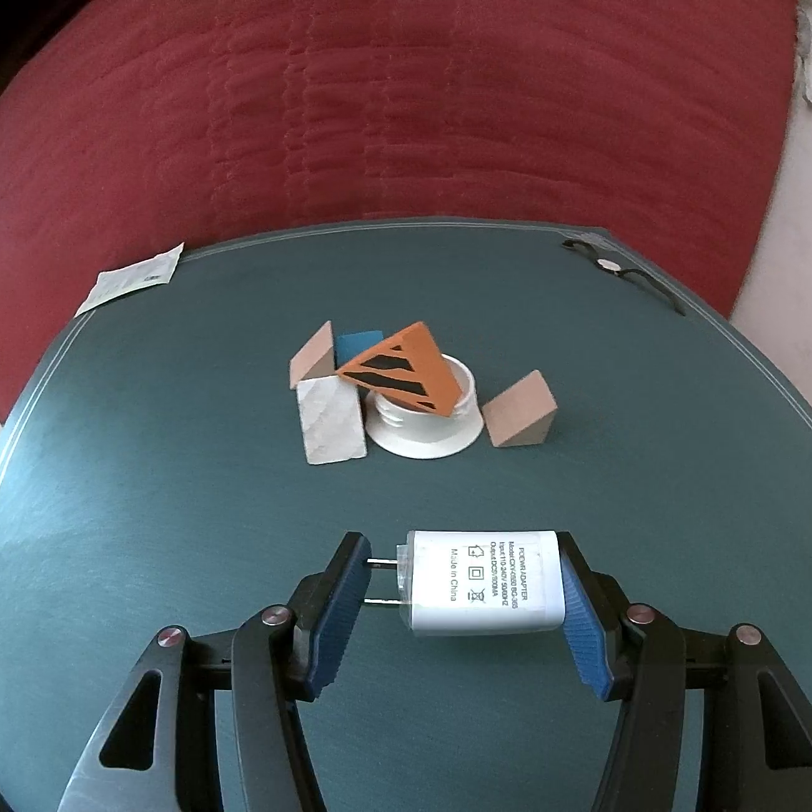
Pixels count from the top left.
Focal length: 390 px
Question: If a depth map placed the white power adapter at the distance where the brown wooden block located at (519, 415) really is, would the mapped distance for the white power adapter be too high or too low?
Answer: too high

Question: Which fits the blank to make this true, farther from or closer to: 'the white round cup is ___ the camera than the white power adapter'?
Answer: farther from

